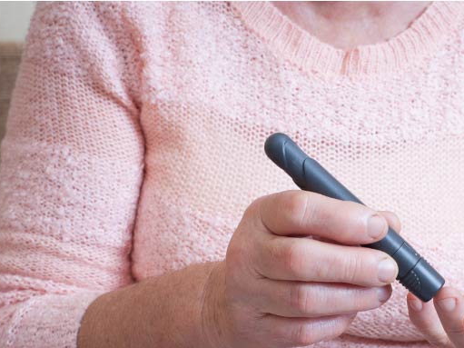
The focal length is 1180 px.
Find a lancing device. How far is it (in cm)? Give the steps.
Pixel: (335, 189)
Edges: (270, 136), (437, 291)
Span in the image = sqrt((437 - 270)^2 + (291 - 136)^2) = 228 px
Actual span ≈ 11.8 cm
Depth = focal length * actual span / span in the image = 1180 * 11.8 / 228 = 61.1 cm
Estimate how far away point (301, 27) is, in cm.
78.8
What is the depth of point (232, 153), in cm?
75.4
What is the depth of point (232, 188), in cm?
74.8
